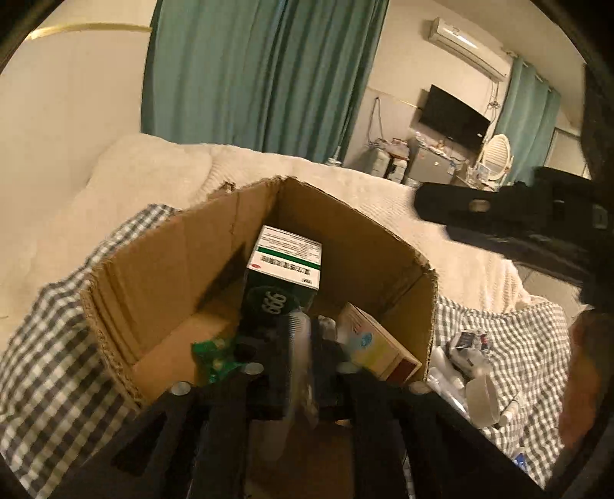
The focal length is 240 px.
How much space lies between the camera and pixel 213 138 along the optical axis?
1284mm

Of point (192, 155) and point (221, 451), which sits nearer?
point (221, 451)

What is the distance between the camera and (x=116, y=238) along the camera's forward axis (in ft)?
0.873

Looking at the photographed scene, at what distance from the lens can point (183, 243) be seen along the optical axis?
7.51 inches

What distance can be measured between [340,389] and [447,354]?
12.65 inches

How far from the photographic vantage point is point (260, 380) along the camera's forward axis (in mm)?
76

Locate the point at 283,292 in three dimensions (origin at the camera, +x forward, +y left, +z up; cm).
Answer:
(24.2, 1.5, -3.0)

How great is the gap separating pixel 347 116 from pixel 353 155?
38.2cm

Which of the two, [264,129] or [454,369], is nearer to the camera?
[454,369]

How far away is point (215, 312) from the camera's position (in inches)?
10.80

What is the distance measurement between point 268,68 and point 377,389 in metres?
2.370

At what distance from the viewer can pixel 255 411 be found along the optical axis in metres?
0.065

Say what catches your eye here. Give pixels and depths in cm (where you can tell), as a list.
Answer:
- blurred comb [301,345]
- cardboard box [160,260]: 17.3 cm

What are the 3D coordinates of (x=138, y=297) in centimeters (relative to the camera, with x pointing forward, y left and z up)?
(16.3, 13.3, -2.9)

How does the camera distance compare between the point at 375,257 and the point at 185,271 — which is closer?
the point at 185,271

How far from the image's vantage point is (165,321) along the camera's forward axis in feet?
0.704

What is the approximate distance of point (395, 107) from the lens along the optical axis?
1660 millimetres

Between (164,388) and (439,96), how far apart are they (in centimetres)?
247.2
